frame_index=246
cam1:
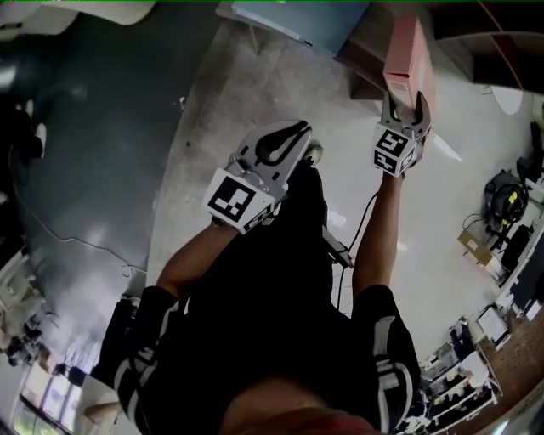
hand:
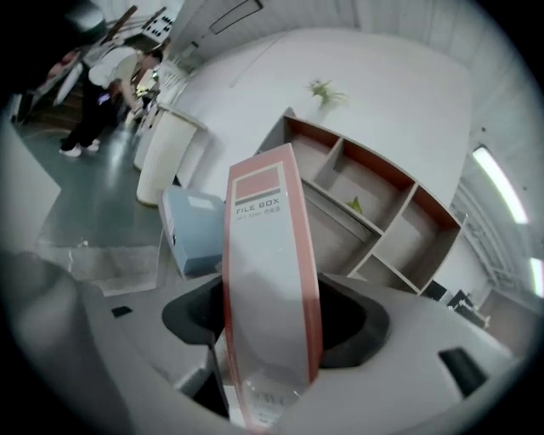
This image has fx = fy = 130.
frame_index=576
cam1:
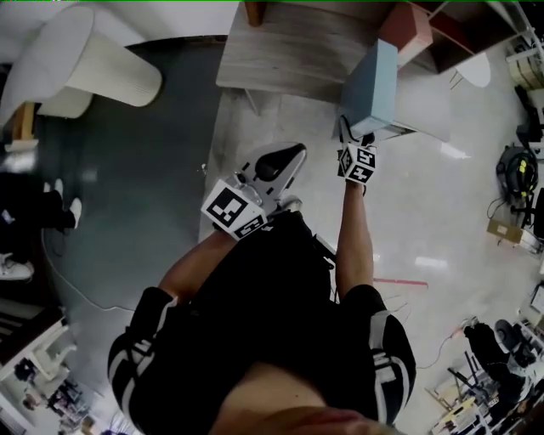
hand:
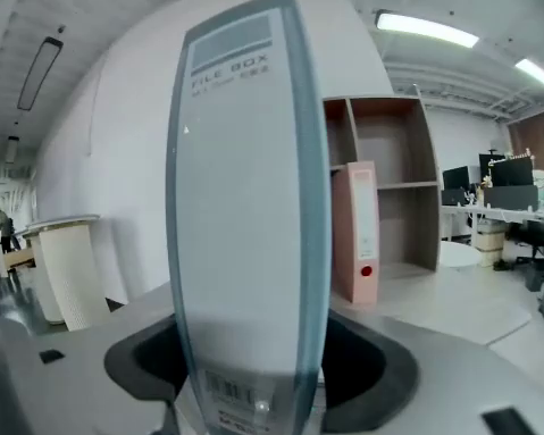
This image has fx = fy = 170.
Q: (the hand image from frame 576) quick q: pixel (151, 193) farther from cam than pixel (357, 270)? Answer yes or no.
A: Yes
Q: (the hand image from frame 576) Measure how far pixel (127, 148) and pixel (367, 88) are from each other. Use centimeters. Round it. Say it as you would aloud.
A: One hundred twenty-five centimetres
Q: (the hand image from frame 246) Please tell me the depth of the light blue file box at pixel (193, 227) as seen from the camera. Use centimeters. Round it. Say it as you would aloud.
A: Thirty-one centimetres
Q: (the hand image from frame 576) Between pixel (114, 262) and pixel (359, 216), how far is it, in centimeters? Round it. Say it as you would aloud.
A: One hundred forty-two centimetres
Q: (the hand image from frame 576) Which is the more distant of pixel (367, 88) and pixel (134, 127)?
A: Pixel (134, 127)
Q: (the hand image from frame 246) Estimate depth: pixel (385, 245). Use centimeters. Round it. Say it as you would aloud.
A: Forty-two centimetres
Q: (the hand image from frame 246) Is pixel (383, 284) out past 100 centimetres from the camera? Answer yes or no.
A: No
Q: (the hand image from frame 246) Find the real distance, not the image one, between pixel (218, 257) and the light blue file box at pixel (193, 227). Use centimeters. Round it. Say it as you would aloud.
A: Eleven centimetres
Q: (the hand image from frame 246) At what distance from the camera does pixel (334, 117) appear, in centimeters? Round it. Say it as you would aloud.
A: Fifty-four centimetres
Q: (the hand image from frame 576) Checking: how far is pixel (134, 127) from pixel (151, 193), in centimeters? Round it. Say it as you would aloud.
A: Forty-four centimetres
